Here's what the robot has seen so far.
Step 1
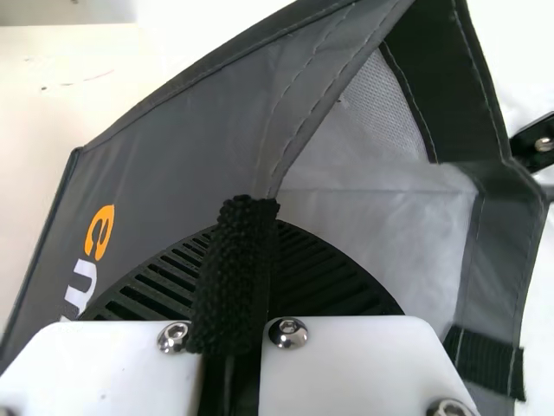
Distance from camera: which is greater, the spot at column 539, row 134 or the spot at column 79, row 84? the spot at column 79, row 84
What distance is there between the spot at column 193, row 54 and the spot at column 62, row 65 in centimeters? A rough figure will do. 22 cm
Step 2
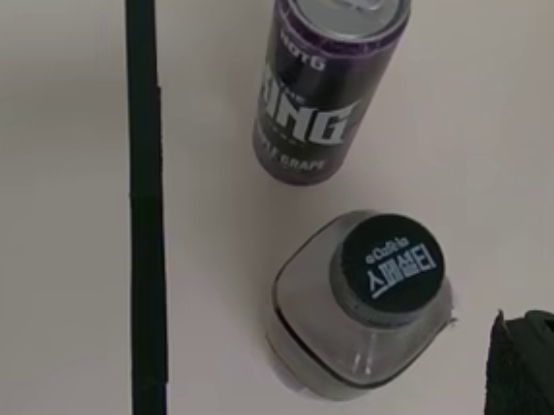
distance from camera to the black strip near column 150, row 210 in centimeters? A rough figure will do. 44 cm
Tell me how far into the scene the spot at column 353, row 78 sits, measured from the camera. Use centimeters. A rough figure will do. 34 cm
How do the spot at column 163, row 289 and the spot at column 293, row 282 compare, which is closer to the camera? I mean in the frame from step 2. the spot at column 293, row 282
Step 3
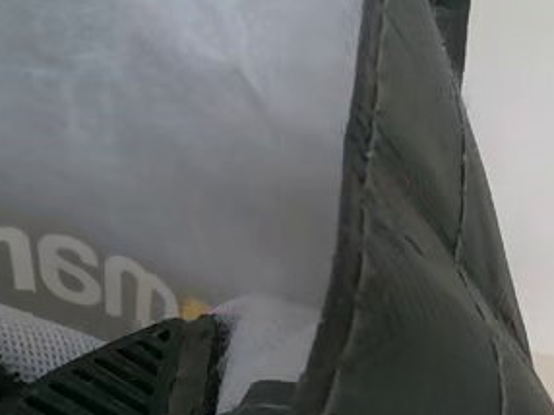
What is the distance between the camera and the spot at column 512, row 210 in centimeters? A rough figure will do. 43 cm
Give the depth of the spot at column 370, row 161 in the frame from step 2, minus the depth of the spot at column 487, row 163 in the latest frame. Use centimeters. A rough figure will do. 6 cm
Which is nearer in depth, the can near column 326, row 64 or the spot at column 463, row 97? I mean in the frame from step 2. the can near column 326, row 64
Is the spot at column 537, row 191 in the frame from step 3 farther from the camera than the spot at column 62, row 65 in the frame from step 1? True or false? false
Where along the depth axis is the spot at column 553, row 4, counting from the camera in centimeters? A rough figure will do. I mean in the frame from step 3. 34 cm
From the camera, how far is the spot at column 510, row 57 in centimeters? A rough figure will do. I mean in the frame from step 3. 36 cm
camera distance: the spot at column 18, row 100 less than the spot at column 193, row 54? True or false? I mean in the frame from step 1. true
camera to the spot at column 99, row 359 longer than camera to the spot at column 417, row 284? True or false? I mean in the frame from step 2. true
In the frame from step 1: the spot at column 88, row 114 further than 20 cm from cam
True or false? true
